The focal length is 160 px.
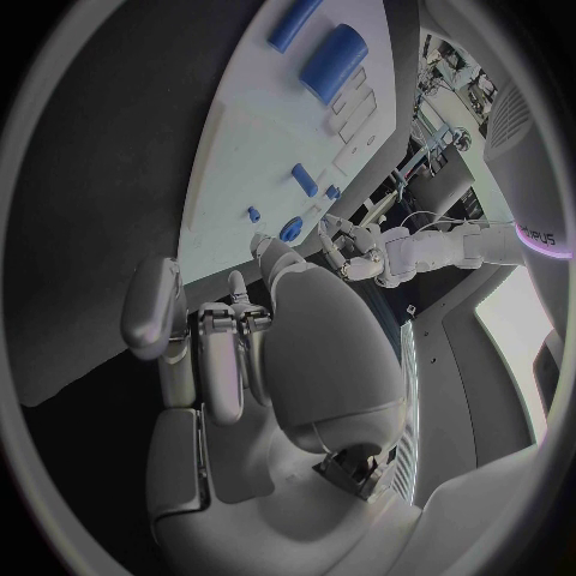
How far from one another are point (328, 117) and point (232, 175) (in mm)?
137

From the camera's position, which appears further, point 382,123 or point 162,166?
point 382,123

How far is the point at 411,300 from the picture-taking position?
2375mm

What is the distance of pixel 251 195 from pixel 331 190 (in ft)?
0.664

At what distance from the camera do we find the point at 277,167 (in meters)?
0.166

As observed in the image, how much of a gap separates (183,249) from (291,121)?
0.554 feet

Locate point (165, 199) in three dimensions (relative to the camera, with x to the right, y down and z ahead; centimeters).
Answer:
(-11.1, -6.6, 11.8)

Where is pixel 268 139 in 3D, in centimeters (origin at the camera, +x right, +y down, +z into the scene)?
(-1.5, -11.3, 12.9)

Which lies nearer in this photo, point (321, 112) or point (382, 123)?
point (321, 112)

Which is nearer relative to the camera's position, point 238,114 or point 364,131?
point 238,114

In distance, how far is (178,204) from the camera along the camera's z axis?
0.133 metres

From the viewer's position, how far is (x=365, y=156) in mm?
291

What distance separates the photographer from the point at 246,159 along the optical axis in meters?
0.129

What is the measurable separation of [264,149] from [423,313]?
3359mm

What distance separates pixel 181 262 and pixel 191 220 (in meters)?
0.073

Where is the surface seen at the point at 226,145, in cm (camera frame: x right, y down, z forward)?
(-4.6, -9.0, 10.4)

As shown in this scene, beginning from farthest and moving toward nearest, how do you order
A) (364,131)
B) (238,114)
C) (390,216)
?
(390,216)
(364,131)
(238,114)

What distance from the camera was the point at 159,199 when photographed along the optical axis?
0.113 metres

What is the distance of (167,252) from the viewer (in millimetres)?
163

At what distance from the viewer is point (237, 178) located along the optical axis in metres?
0.138

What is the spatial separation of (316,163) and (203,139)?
0.577 feet

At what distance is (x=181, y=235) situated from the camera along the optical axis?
15.8 centimetres

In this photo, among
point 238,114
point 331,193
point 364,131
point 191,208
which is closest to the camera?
point 238,114
